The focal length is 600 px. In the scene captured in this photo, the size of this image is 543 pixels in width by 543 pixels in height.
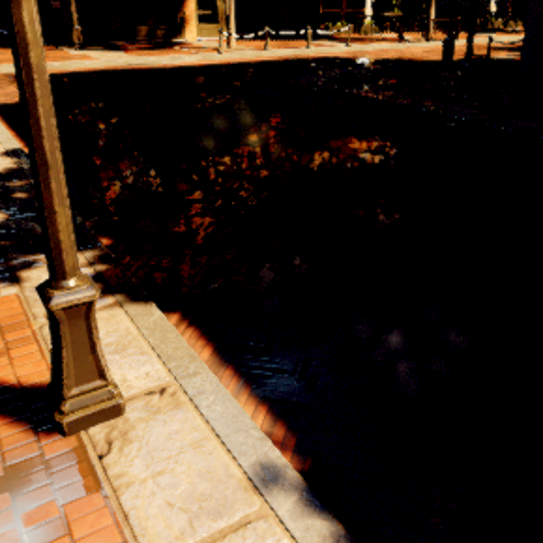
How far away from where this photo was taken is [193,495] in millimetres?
3224

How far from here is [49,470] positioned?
136 inches

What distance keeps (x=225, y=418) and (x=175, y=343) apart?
94 centimetres

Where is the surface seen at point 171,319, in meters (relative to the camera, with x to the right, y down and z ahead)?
(-0.81, 0.38, 5.10)

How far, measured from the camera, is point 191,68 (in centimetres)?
1936

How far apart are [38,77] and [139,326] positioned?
2224mm

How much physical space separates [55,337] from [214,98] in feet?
38.8

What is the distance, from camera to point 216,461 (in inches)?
135

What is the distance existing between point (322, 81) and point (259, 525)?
1507cm

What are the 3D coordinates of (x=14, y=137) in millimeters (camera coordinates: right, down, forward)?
(-4559, -2435, 10917)

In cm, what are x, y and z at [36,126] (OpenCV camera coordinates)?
(-116, -73, 303)

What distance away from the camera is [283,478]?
328cm

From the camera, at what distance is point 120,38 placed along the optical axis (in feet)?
84.0

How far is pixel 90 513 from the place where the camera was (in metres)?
3.18

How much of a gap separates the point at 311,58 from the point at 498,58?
268 inches

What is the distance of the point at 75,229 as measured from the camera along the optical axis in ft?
21.4

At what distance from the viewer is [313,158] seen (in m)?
9.48
